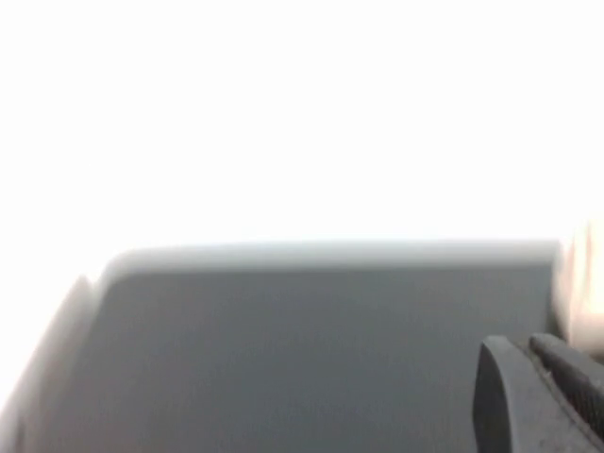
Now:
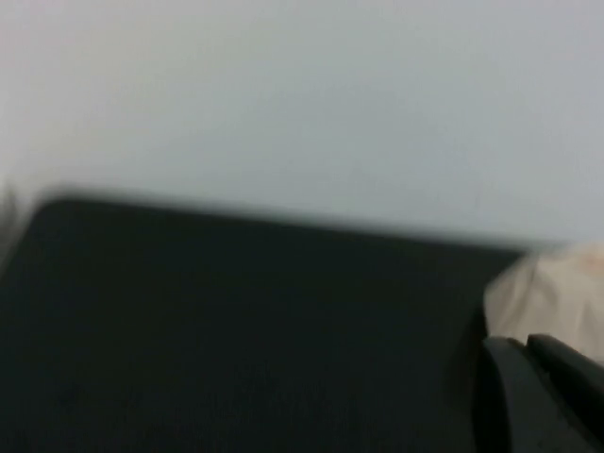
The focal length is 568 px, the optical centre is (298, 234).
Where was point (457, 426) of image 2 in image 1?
hidden
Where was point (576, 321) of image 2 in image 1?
out of view
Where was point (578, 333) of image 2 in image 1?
out of view
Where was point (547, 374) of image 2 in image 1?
on the gripper
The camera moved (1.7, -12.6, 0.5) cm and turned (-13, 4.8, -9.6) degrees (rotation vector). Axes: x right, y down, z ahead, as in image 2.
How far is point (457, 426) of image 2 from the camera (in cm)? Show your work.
Same point in image 1: hidden, so can't triangulate
Depth by eye ≈ 44.8 cm
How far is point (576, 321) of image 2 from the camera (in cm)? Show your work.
Same point in image 1: out of view, so can't triangulate
Depth by eye ≈ 44.8 cm
